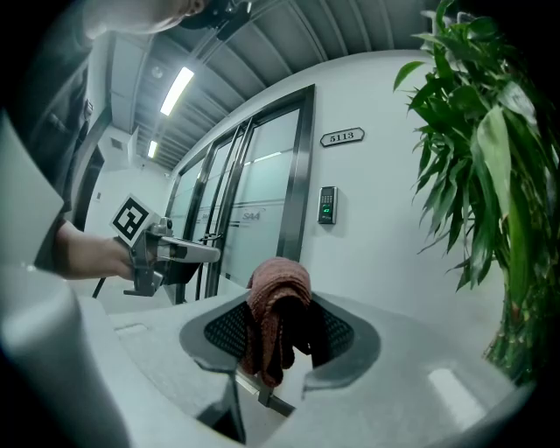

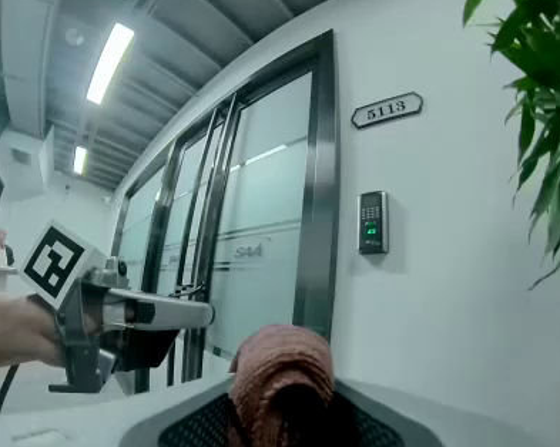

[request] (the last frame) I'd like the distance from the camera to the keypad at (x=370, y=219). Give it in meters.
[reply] Roughly 0.60 m from the viewpoint.
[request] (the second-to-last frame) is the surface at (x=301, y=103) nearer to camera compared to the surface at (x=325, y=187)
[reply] no
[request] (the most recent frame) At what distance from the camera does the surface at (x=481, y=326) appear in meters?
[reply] About 0.35 m.
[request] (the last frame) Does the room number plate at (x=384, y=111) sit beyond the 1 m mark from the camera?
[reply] no
